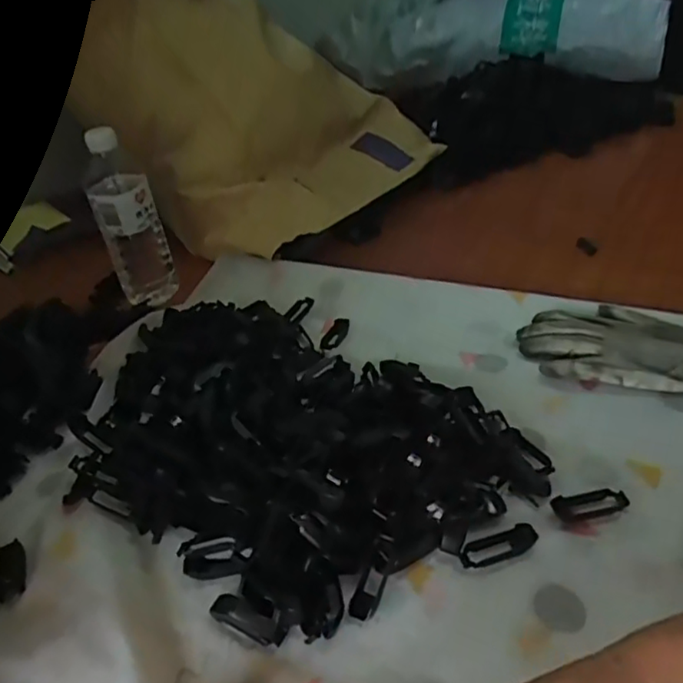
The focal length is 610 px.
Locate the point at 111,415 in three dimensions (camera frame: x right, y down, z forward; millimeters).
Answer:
(-219, 70, 579)

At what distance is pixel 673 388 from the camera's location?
0.521 meters

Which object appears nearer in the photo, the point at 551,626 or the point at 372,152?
the point at 551,626

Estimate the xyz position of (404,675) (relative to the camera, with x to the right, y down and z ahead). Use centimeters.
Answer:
(3.9, 20.5, 37.3)

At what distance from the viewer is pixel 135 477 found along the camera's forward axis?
20.35 inches

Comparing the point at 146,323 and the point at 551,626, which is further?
the point at 146,323

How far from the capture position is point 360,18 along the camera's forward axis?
4.733 feet

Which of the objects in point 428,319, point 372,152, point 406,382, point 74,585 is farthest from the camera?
point 372,152

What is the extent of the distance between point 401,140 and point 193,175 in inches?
13.64

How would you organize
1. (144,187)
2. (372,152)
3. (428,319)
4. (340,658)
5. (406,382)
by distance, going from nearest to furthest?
(340,658) < (406,382) < (428,319) < (144,187) < (372,152)

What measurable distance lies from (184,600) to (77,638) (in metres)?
0.071

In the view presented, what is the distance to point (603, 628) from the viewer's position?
0.381 meters

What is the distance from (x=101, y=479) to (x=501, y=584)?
33.1 cm

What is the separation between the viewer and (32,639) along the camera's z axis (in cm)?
41.1

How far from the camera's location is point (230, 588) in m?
0.439

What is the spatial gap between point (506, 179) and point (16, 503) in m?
0.870

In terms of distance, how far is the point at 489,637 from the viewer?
0.385m

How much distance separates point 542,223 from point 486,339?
2.135ft

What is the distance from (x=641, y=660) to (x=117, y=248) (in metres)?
0.655

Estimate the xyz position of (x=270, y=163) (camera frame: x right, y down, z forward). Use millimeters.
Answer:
(-96, -243, 828)

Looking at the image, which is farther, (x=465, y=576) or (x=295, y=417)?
(x=295, y=417)

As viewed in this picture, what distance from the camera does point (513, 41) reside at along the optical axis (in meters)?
1.359

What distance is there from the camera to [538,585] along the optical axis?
1.324 feet
